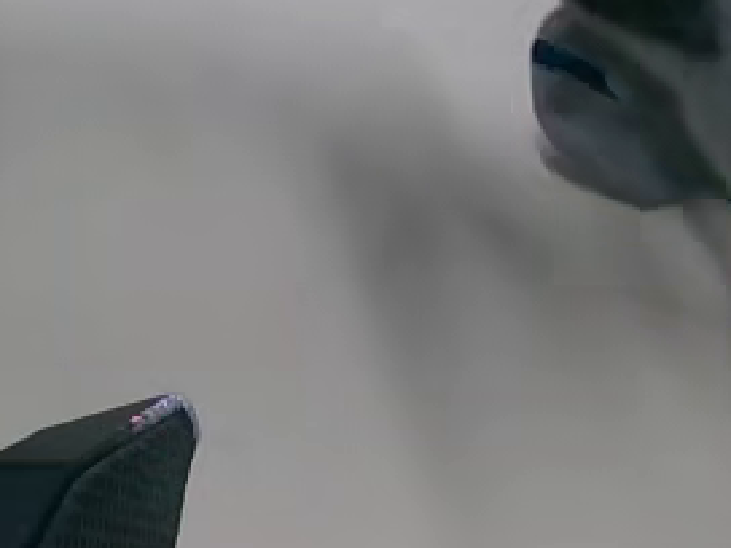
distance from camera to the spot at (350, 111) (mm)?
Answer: 370 mm
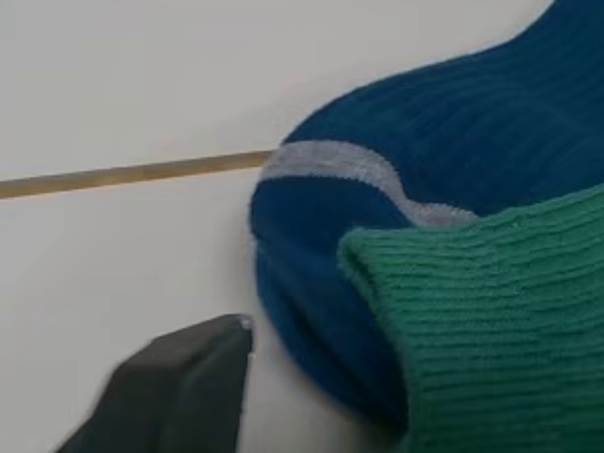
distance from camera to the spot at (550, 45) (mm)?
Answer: 200 mm
